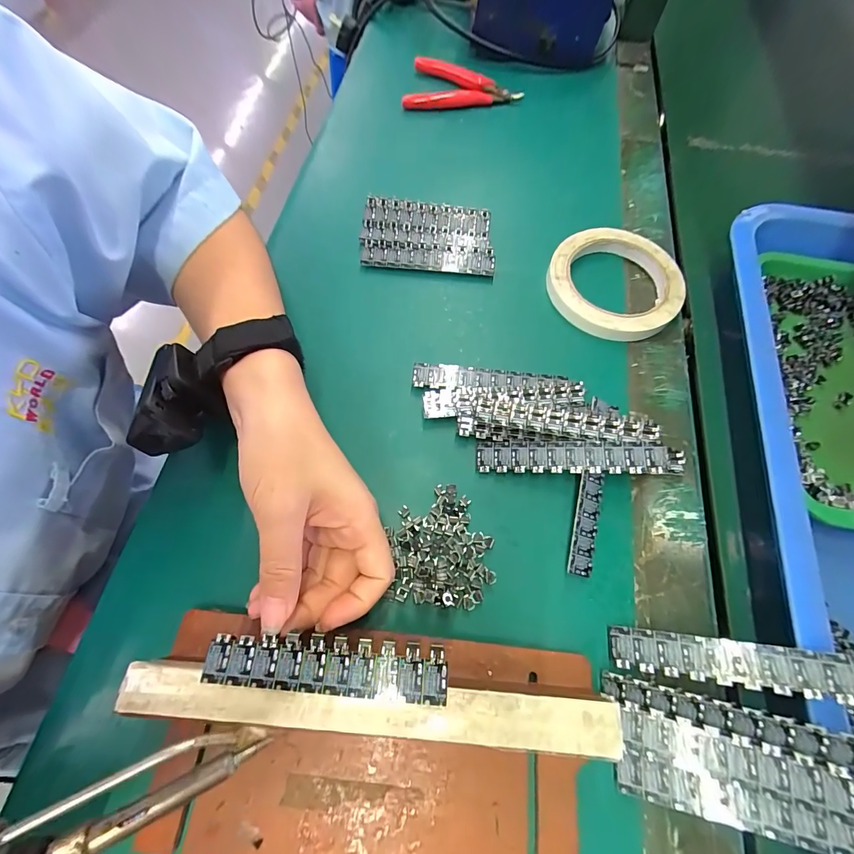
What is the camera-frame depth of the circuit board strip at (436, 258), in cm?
31.9
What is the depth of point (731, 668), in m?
0.188
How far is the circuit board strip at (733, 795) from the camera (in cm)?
16.7
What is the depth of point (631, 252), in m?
0.303
